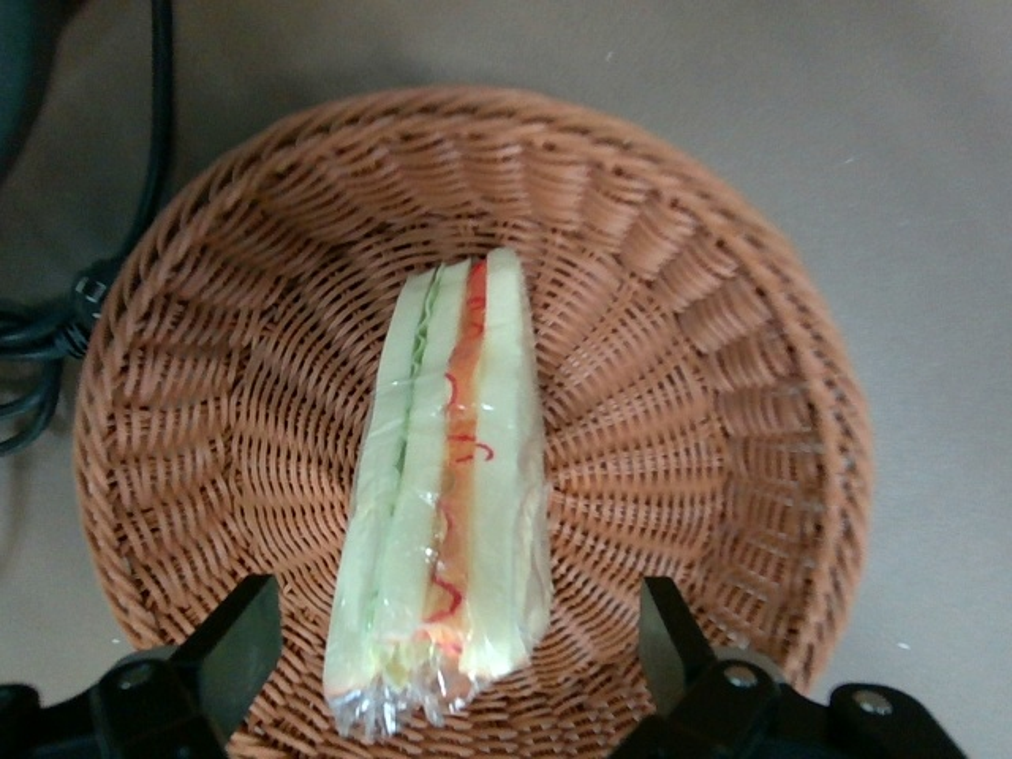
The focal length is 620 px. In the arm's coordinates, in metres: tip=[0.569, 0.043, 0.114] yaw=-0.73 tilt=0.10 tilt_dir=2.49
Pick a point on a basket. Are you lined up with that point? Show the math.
Basket: pixel (707, 422)
Going straight down, the gripper lands at: (464, 584)
Error right in the image ~ 0.084 m
Error up in the image ~ 0.022 m
Image right, in the arm's axes = (cos(yaw), sin(yaw)) = (cos(-0.73), sin(-0.73)) = (0.745, -0.667)
Image up, in the arm's axes = (-sin(yaw), cos(yaw)) = (0.667, 0.745)
Move = error right * image right + error up * image up = 0.084 * (0.745, -0.667) + 0.022 * (0.667, 0.745) = (0.077, -0.040) m
New position = tip + move = (0.569, 0.043) + (0.077, -0.040) = (0.646, 0.003) m
Distance to move = sqrt(0.077**2 + (-0.040)**2) = 0.087 m
Lined up (within 0.02 m)? 0.087 >= 0.02, so no
